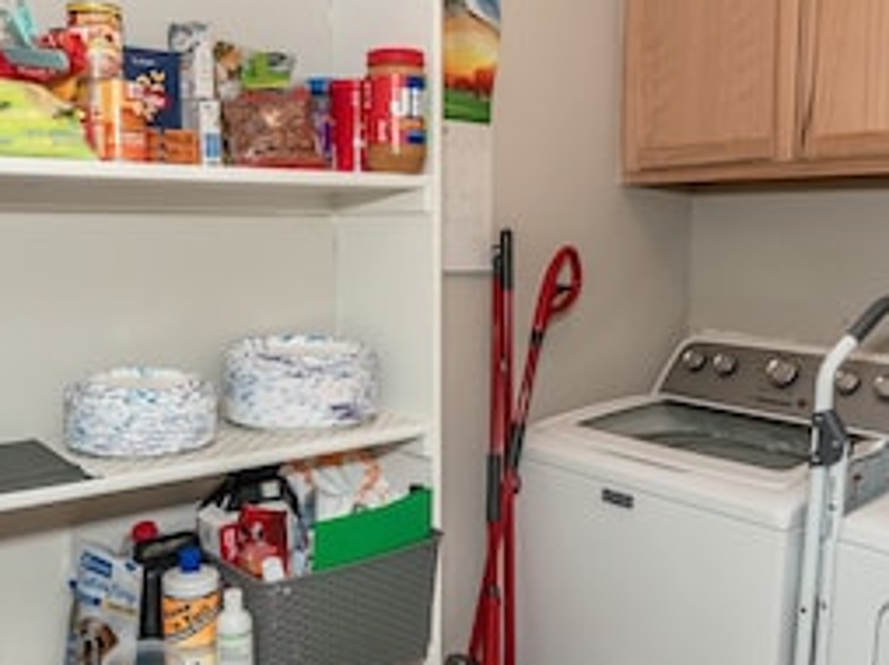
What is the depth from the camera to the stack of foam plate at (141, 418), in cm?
136.9
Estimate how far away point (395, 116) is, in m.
1.495
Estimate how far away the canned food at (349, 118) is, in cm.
150.9
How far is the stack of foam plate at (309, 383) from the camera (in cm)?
154.1
